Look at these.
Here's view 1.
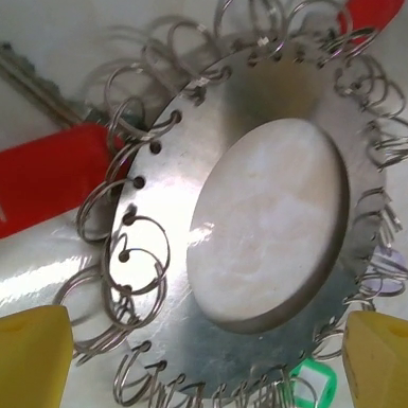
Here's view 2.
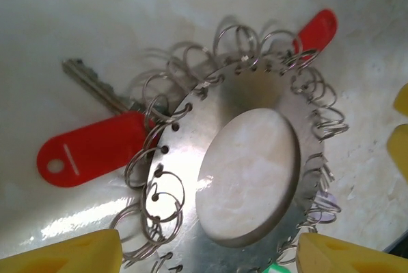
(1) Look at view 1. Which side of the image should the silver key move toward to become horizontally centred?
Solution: right
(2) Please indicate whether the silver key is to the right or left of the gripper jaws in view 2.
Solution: left
